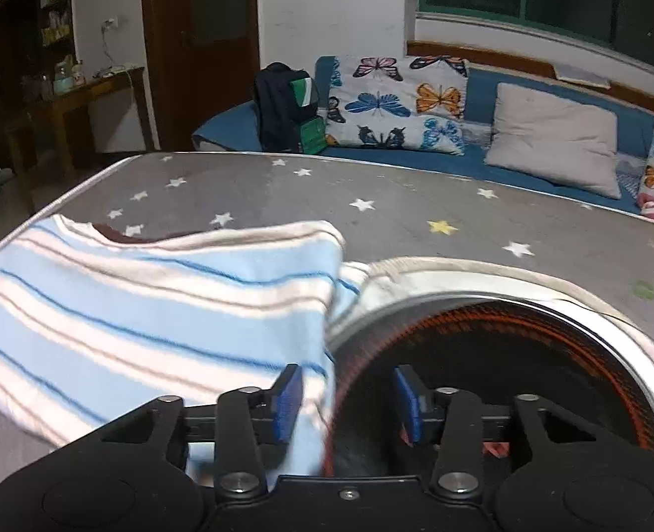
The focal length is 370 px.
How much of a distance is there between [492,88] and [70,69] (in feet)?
9.095

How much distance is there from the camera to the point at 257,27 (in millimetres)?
1754

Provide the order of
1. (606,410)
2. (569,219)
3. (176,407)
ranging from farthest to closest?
(569,219) > (606,410) > (176,407)

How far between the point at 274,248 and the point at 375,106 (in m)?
1.438

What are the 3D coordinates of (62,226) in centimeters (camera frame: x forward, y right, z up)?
(32.3, -28.4, 4.6)

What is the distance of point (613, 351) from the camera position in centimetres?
20.2

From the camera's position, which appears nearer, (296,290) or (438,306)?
(296,290)

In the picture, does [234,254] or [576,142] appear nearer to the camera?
[234,254]

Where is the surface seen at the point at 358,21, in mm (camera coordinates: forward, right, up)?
(1609, 141, 1256)

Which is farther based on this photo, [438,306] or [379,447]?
[438,306]

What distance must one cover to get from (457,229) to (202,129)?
1.190m

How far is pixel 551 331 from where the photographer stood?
226 millimetres

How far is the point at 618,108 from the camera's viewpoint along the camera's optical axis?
1248 mm

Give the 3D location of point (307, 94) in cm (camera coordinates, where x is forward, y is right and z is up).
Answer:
(132.6, -8.2, 65.9)

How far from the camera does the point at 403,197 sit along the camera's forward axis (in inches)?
15.42

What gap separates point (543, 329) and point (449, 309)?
0.233 feet

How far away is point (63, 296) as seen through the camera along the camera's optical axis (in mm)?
241

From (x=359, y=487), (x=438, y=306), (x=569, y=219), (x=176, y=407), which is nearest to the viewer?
(x=359, y=487)

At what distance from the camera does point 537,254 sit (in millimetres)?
299

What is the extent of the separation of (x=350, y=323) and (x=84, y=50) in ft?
10.291

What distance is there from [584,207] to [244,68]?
2.299 metres

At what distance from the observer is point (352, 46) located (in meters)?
1.698

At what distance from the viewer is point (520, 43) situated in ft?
5.804
